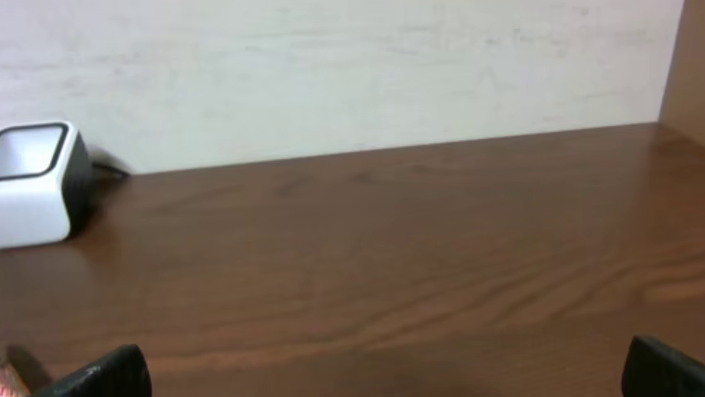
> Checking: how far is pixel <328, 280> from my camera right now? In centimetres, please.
38.9
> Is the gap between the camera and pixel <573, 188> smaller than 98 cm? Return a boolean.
true
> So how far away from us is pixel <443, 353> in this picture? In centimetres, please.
31.0
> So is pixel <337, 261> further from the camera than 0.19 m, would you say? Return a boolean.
true
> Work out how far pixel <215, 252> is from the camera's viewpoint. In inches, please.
17.1
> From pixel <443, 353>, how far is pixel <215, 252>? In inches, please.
9.1
